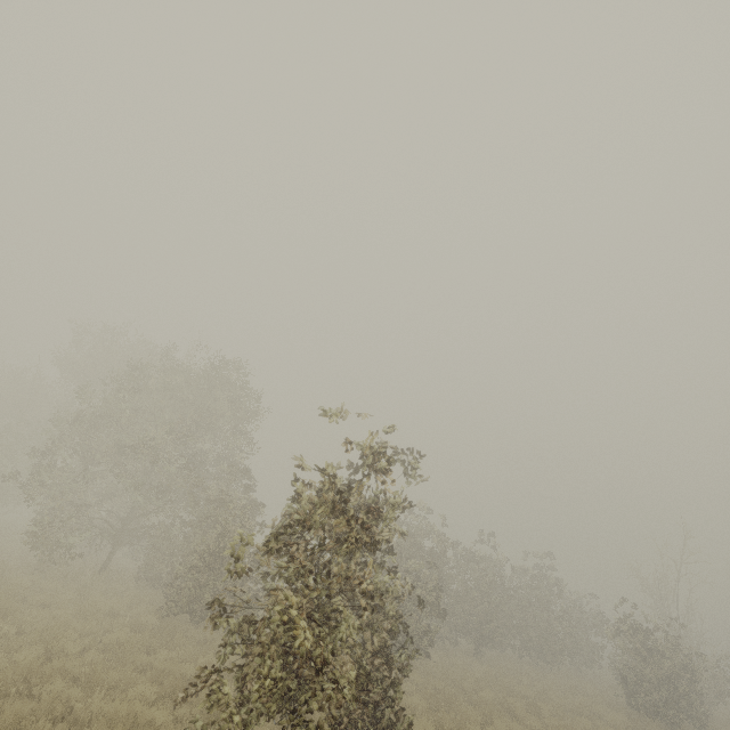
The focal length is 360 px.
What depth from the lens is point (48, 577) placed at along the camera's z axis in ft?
49.0

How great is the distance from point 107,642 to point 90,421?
448 inches

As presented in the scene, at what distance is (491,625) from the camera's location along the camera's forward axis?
72.4 feet

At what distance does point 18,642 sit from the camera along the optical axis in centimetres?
863

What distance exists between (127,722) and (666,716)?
2231 centimetres

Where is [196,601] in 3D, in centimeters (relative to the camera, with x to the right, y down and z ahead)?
(-607, 854, 1317)

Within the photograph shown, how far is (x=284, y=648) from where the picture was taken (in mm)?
5488

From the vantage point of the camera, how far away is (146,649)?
34.7 ft

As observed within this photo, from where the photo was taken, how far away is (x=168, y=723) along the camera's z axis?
22.8 ft

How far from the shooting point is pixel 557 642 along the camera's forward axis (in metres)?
24.0

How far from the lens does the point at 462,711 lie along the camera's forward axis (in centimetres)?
1203

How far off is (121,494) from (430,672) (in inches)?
729

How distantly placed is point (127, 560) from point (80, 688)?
808 inches

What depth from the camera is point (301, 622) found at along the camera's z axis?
4.46 meters

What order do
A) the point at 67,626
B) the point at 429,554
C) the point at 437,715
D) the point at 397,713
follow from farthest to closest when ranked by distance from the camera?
the point at 429,554 → the point at 437,715 → the point at 67,626 → the point at 397,713

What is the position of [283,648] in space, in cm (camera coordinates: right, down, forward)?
(-123, 426, 549)

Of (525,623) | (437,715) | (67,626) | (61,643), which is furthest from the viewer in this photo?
(525,623)

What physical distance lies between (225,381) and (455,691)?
17547 mm

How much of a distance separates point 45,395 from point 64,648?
104 ft

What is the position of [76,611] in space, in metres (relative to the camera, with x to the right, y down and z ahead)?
(-9.02, 7.73, 11.43)

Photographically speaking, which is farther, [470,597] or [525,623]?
[525,623]

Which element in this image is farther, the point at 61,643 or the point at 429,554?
the point at 429,554
